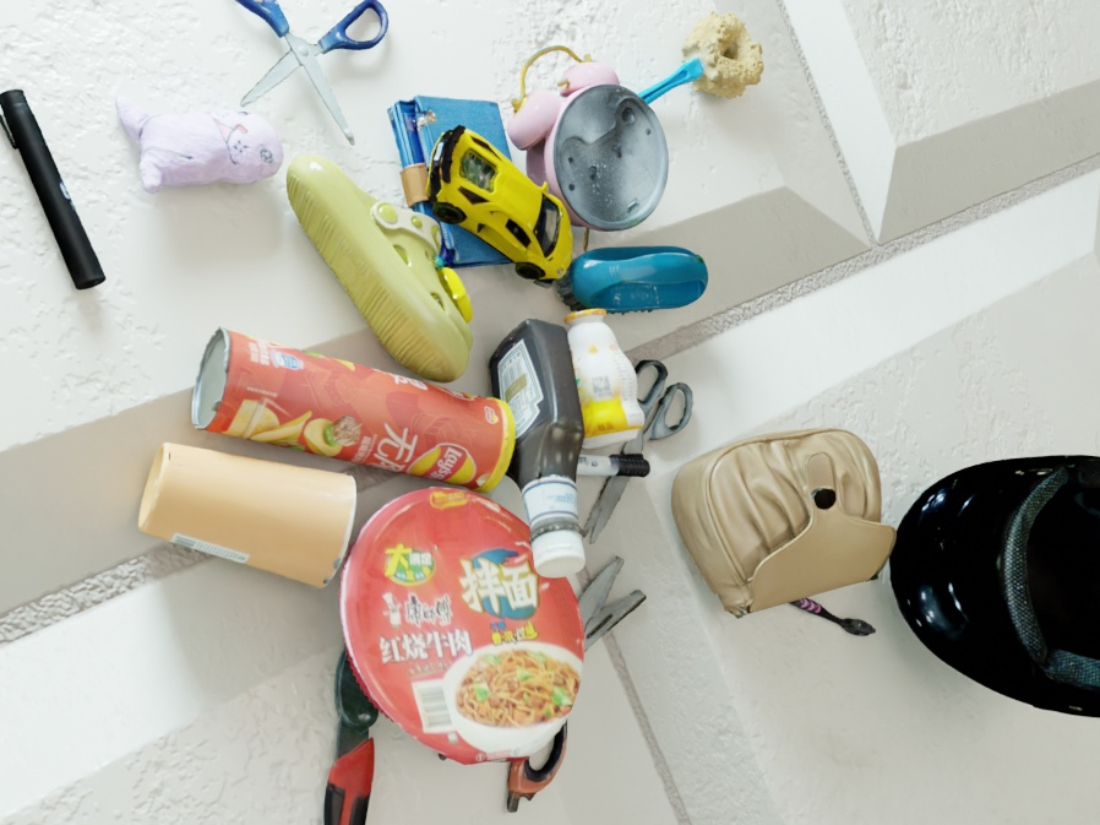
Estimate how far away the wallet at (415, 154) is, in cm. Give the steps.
Opposite edges: (441, 97), (476, 267)
Actual size across the view ≈ 13.6 cm
Apparent size = √((476 - 441)² + (267 - 97)²) = 174 px
Focal length ≈ 1120 px
Depth = focal length · actual size / apparent size = 1120 · 13.6 / 174 = 87.5 cm
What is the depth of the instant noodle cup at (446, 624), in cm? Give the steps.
Opposite edges: (462, 489), (462, 764)
Actual size across the view ≈ 19.0 cm
Apparent size = 764 - 489 = 275 px
Depth = focal length · actual size / apparent size = 1120 · 19.0 / 275 = 77.4 cm
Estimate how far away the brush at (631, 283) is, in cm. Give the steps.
Opposite edges: (555, 283), (708, 277)
Actual size across the view ≈ 12.9 cm
Apparent size = √((708 - 555)² + (283 - 277)²) = 153 px
Depth = focal length · actual size / apparent size = 1120 · 12.9 / 153 = 94.4 cm
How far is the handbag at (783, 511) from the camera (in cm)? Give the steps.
Opposite edges: (679, 537), (880, 480)
Actual size across the view ≈ 18.1 cm
Apparent size = √((880 - 679)² + (537 - 480)²) = 209 px
Depth = focal length · actual size / apparent size = 1120 · 18.1 / 209 = 97.0 cm
